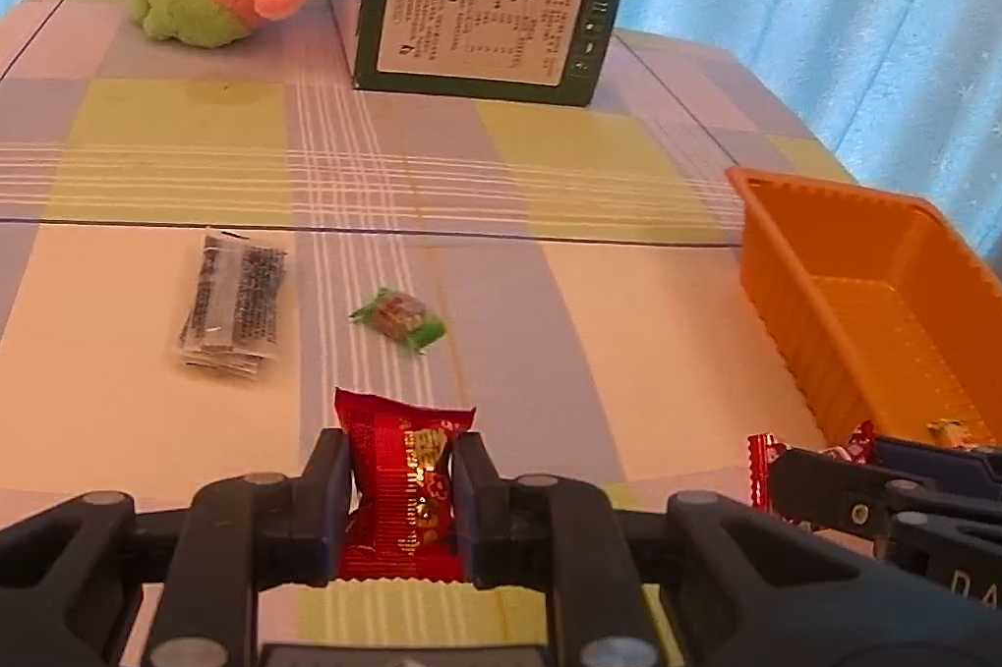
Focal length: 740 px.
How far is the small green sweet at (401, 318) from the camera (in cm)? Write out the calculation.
True span ≈ 4.1 cm
Opposite edges: (366, 301), (440, 338)
Apparent span = √((440 - 366)² + (338 - 301)²) = 83 px
Distance from the camera = focal length × true span / apparent span = 740 × 4.1 / 83 = 36.6 cm
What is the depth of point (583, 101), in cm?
59.2
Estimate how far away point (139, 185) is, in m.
0.419
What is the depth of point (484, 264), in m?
0.416
